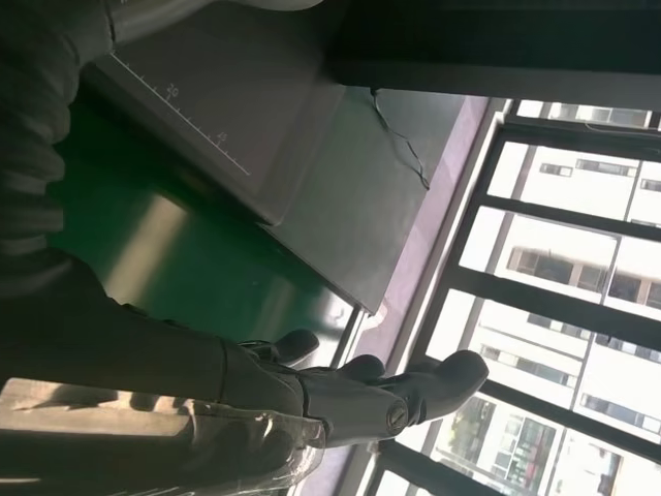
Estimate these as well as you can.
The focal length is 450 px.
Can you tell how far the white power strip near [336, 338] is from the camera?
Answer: I can't spot any white power strip.
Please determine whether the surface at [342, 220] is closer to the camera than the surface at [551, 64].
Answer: No
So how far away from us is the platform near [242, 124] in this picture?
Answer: 32.6 cm
